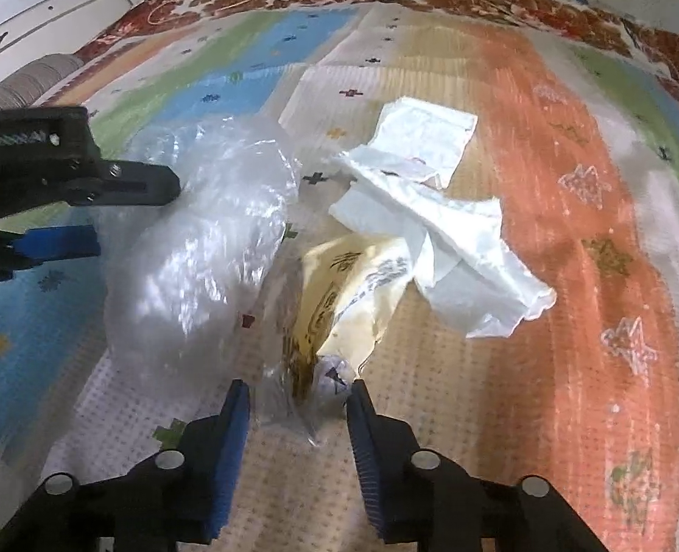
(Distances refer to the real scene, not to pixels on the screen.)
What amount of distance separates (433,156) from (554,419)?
0.171 m

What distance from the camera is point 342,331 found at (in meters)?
0.113

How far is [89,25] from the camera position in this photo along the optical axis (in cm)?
84.6

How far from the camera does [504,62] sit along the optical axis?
0.360m

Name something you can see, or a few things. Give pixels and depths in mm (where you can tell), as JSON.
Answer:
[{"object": "white paper wrapper", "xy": [422, 141], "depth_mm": 234}, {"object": "yellow snack wrapper", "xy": [349, 293], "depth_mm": 116}, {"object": "crumpled white plastic bag", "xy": [447, 244], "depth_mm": 164}, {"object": "clear plastic bag", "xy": [203, 244]}]

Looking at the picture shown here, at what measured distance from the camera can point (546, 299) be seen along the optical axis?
0.501 feet

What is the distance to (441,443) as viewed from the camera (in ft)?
0.393

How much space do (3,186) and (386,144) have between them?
0.725 ft

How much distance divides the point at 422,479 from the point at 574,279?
5.89 inches

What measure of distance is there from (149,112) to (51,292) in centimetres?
24.6

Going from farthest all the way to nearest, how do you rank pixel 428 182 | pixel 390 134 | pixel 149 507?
pixel 390 134 → pixel 428 182 → pixel 149 507

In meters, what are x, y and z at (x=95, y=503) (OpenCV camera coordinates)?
(-0.048, 0.046, 0.053)

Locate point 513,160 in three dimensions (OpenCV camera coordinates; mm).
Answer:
(123, -81, 235)

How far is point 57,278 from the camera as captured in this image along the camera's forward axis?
0.629ft

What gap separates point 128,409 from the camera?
0.131m

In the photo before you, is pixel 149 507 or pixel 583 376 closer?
pixel 149 507

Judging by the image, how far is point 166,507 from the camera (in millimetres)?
56

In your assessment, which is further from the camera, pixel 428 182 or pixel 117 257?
pixel 428 182
